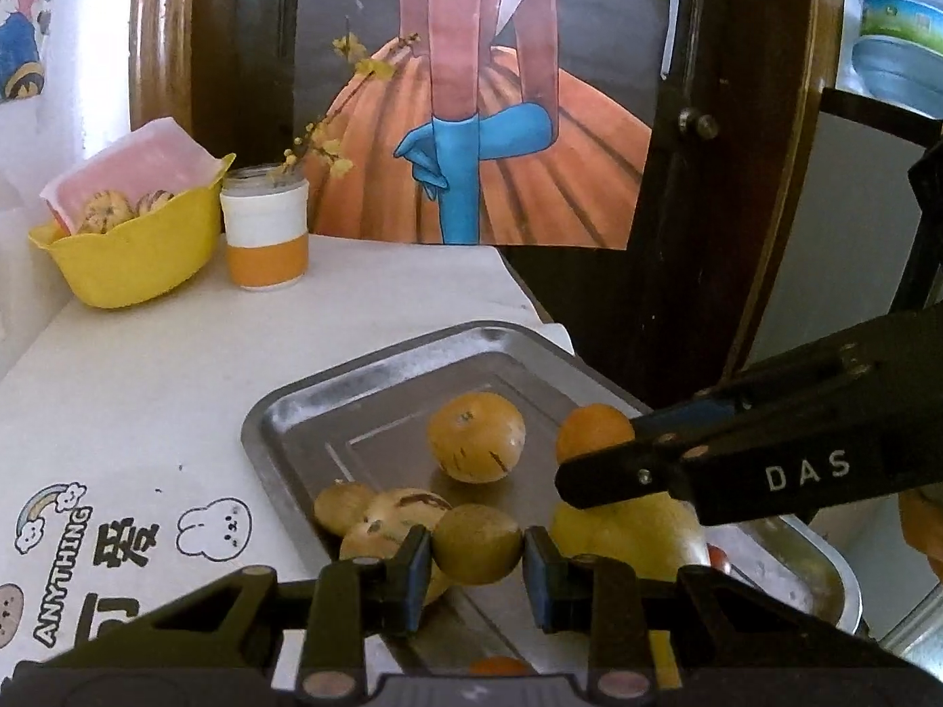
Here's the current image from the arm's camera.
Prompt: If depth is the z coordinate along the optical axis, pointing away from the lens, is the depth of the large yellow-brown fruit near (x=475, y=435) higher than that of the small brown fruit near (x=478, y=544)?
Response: Yes

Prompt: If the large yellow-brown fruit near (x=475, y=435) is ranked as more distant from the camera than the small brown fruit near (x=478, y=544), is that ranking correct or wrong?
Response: Correct

